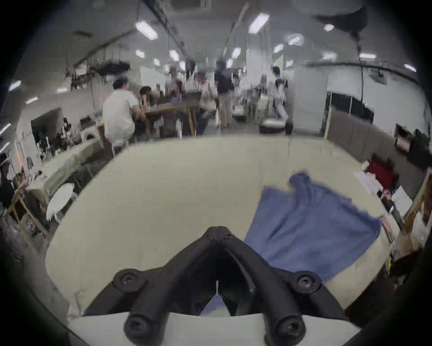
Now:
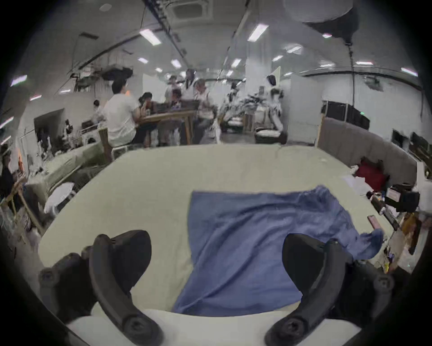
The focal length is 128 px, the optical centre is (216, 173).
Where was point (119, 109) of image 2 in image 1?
[118, 105]
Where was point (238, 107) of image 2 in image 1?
[240, 97]
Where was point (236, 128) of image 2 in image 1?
[239, 117]
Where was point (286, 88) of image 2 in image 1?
[290, 78]
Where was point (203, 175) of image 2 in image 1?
[215, 175]
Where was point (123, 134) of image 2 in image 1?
[123, 130]
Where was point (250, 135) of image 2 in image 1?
[253, 123]
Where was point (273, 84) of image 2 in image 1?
[277, 75]
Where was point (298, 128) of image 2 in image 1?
[302, 117]
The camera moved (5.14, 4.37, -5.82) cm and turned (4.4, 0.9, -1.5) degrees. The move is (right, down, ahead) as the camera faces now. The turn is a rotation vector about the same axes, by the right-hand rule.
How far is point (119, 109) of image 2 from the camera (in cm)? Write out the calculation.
Match in image 1: (118, 105)
Lens distortion: too large to triangulate
Depth: about 115.0 cm
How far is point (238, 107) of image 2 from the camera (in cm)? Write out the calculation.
Match in image 1: (240, 97)
Lens distortion: too large to triangulate
Depth: about 347.2 cm
